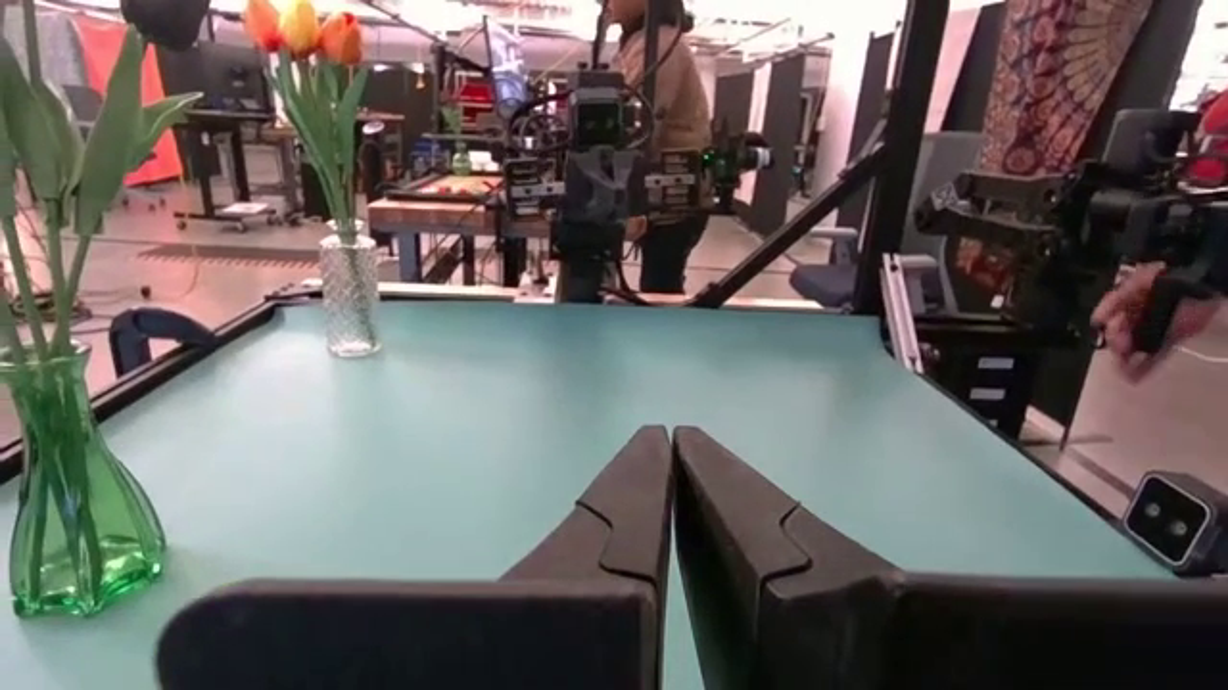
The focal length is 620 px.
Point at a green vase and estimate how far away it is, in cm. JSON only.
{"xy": [87, 549], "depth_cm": 29.7}
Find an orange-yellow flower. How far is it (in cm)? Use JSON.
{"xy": [338, 31], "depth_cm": 51.6}
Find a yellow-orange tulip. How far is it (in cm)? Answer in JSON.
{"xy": [300, 35], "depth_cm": 51.1}
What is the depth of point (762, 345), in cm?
69.9
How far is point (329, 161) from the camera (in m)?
0.582
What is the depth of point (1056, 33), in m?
2.735
